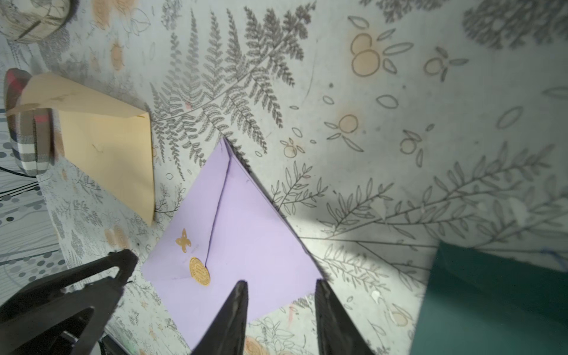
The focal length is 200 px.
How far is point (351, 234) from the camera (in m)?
0.105
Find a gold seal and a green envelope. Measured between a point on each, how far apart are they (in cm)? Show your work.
Gold seal: pixel (200, 272), depth ≈ 18.7 cm
Green envelope: pixel (495, 303), depth ≈ 7.9 cm
Difference across the image ≈ 16.6 cm
Depth difference = 18.7 - 7.9 = 10.8 cm
Distance = sqrt(difference across the image^2 + depth difference^2) = sqrt(16.6^2 + 10.8^2) = 19.8 cm
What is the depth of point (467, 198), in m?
0.078
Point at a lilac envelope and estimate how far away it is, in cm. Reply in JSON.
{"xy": [247, 247], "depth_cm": 14.6}
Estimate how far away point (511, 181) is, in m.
0.071
